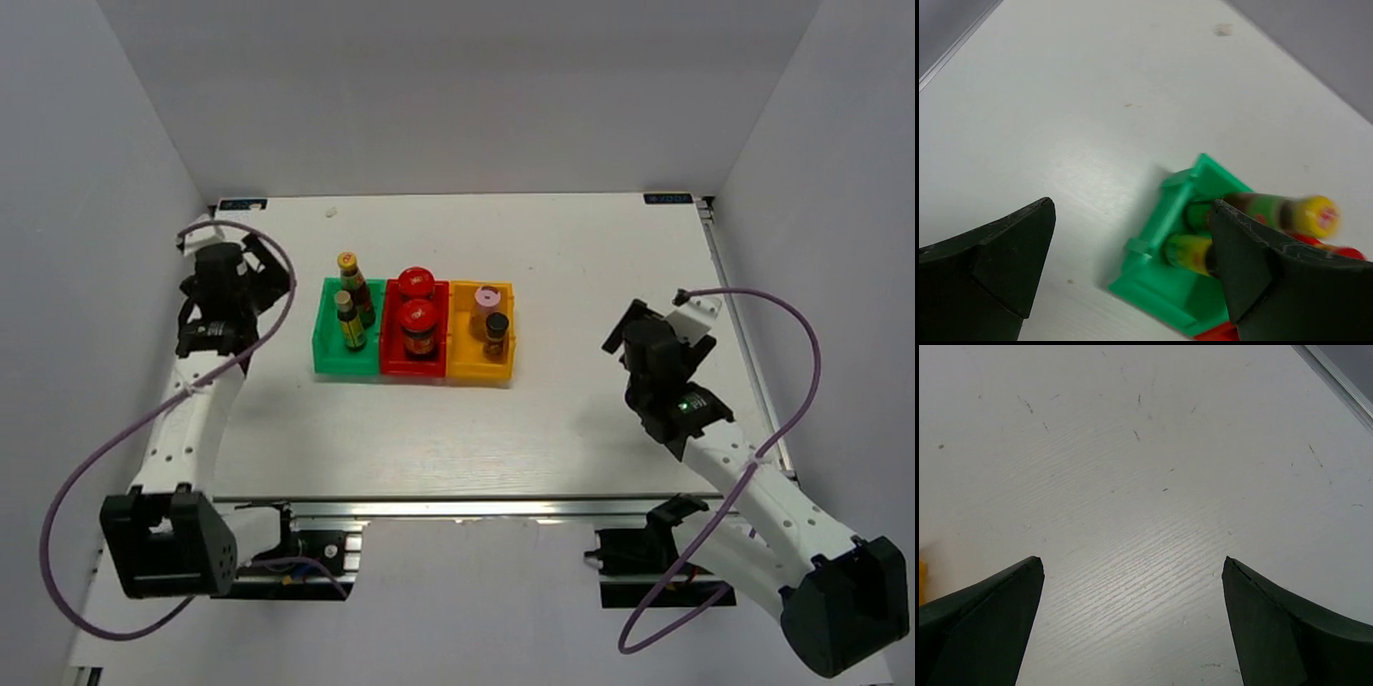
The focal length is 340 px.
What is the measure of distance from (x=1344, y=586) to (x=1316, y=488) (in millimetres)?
88

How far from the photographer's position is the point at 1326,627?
7.4cm

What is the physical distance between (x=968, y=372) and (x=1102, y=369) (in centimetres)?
17.4

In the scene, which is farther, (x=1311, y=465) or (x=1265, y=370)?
(x=1265, y=370)

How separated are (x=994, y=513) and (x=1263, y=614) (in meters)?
0.317

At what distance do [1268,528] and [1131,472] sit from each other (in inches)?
5.55

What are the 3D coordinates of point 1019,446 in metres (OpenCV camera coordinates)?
(-0.138, -0.075, 0.370)

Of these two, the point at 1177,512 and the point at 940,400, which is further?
the point at 940,400

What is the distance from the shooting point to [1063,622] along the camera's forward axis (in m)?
0.300

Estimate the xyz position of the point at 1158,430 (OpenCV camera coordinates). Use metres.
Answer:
(0.013, -0.086, 0.348)

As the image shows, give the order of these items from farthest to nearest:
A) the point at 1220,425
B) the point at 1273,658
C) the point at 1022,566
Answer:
1. the point at 1220,425
2. the point at 1022,566
3. the point at 1273,658

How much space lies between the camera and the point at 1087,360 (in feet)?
1.290

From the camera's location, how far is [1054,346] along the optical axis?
409mm

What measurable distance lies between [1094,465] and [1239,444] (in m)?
0.146

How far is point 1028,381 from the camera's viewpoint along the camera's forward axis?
39.8 centimetres

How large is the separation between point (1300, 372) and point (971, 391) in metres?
0.372

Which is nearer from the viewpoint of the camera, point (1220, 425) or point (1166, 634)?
point (1166, 634)

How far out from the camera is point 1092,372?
0.386 m

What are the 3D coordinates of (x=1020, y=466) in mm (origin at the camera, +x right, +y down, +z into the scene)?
(-135, -53, 361)

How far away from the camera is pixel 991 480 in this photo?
1.186 ft

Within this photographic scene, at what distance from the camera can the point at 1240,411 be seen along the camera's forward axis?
340mm

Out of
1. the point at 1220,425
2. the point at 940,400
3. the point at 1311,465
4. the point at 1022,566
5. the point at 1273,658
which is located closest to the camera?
the point at 1273,658

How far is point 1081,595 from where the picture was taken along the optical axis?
1.001 feet
